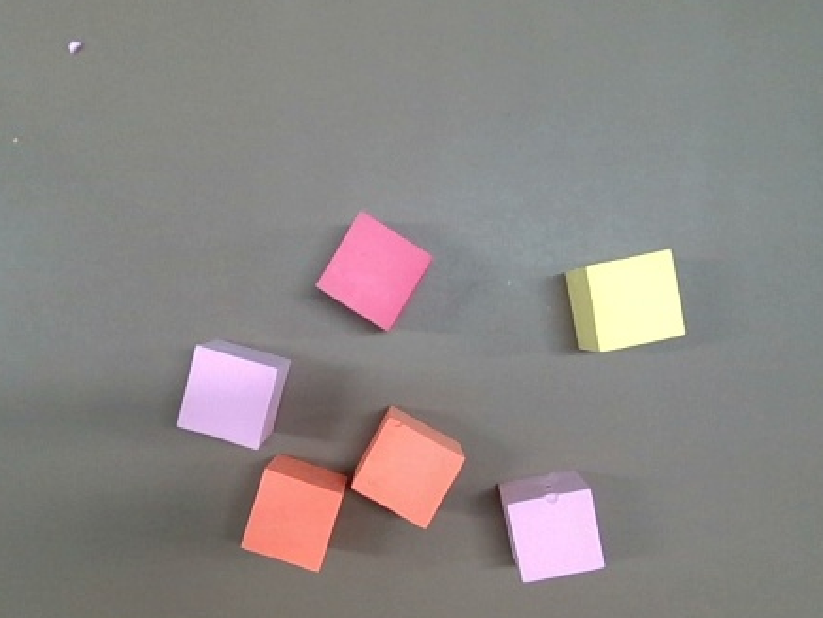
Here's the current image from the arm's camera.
**To have a horizontal scan of the image reach the purple block at (548, 509) only after the orange block at (410, 463), should it begin at the left or right edge?
a: left
b: right**
a: left

**In standard image pixel coordinates, would the check x(the purple block at (548, 509)) < x(the orange block at (410, 463)) pass?
a: yes
b: no**
b: no

